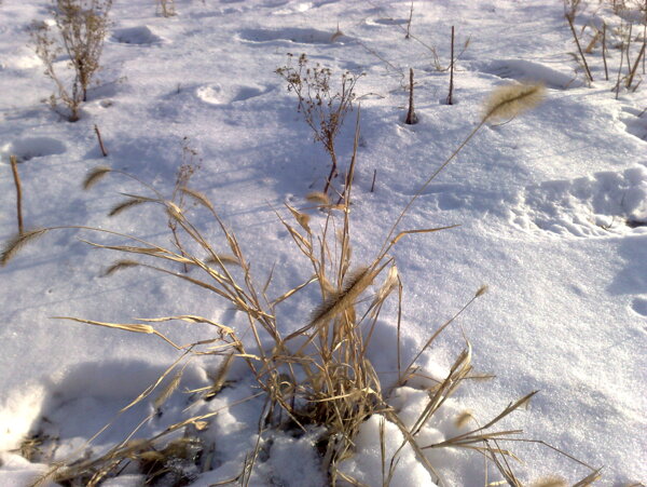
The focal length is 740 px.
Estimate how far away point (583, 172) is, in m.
1.108
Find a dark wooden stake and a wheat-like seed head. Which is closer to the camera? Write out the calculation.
Dark wooden stake: at (17, 192), depth ≈ 92.8 cm
Wheat-like seed head: at (512, 100), depth ≈ 75.8 cm
Comparison: 75.8 < 92.8
Answer: wheat-like seed head
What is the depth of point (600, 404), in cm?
78.5
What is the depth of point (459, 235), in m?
1.009
